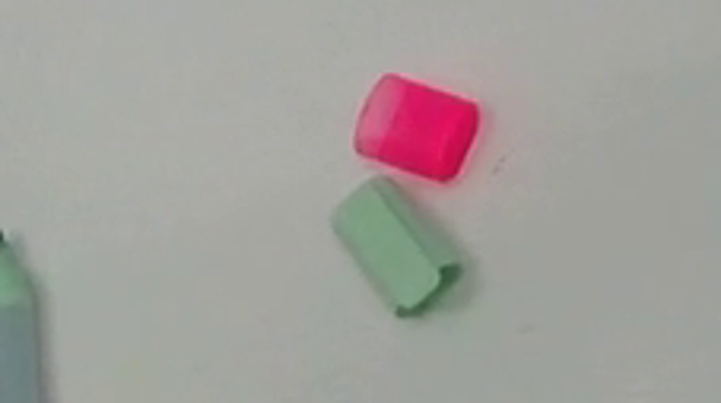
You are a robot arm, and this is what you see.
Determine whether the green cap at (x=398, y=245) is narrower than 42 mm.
yes

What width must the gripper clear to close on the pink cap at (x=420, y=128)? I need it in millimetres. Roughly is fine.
33 mm

